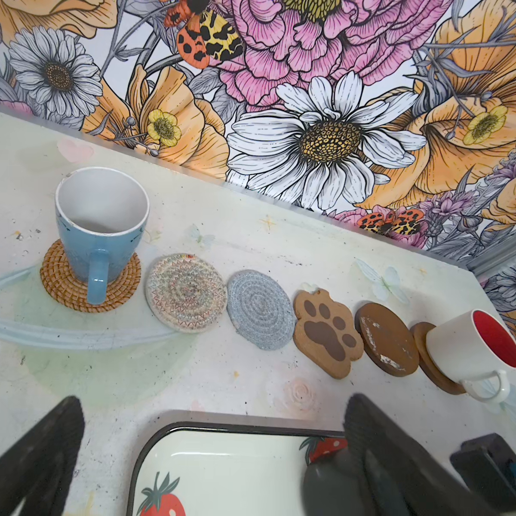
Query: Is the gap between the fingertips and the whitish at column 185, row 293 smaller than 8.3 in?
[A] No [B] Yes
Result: A
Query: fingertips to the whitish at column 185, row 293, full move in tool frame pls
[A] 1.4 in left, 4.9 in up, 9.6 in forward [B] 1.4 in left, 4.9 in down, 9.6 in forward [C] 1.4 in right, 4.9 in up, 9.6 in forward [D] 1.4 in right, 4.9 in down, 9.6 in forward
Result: B
